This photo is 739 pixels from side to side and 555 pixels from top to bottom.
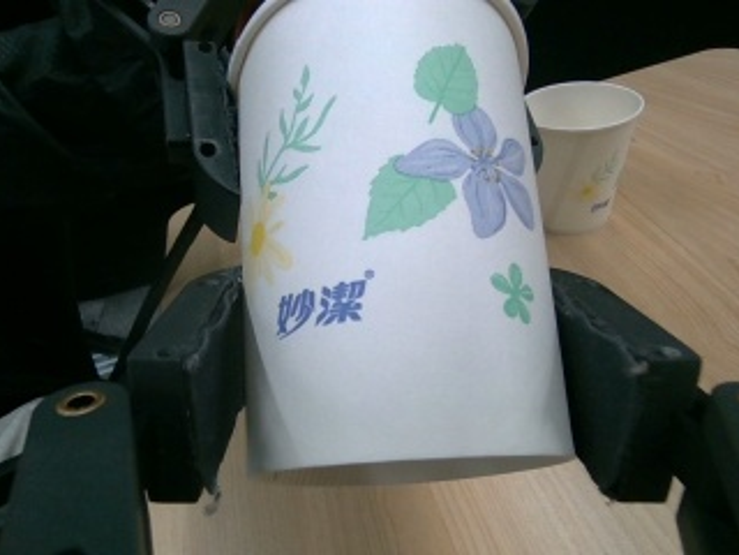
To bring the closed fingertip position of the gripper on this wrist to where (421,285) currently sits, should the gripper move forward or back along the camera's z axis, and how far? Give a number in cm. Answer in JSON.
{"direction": "back", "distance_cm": 3.9}

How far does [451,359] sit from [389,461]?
0.016m

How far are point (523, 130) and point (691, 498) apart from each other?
0.210ft

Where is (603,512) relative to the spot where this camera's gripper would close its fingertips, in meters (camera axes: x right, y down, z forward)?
(0.091, 0.088, 0.093)

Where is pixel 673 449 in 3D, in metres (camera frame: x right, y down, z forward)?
(0.043, 0.024, 0.072)

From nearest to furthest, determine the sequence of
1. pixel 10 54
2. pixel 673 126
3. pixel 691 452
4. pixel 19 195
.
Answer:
pixel 691 452
pixel 10 54
pixel 19 195
pixel 673 126

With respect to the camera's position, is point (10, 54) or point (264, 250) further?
point (10, 54)

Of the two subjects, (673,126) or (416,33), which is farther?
(673,126)

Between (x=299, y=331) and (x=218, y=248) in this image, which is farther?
(x=218, y=248)

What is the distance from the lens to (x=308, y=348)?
76 millimetres

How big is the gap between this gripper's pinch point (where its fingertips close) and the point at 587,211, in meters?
0.261

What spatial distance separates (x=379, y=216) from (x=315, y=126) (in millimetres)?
21

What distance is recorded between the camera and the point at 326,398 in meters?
0.073

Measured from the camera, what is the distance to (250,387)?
8.5 cm

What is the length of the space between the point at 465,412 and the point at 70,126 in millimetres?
295

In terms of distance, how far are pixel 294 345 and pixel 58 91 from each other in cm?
26.6

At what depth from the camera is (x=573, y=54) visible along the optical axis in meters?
0.821

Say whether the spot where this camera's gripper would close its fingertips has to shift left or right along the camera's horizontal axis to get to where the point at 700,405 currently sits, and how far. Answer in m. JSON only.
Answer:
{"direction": "right", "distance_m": 0.041}

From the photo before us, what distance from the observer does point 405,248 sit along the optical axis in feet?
0.247

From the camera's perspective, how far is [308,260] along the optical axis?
79mm

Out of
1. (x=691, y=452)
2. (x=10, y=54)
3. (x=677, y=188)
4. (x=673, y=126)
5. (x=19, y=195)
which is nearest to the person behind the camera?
(x=691, y=452)

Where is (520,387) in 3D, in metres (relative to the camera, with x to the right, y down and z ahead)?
(0.022, 0.016, 0.075)

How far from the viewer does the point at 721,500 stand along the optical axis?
0.208 feet

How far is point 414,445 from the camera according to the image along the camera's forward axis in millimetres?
69

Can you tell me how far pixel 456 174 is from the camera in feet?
0.263

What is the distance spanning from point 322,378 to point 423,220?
2.8cm

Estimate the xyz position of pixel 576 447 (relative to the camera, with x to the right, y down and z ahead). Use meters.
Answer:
(0.035, 0.029, 0.086)
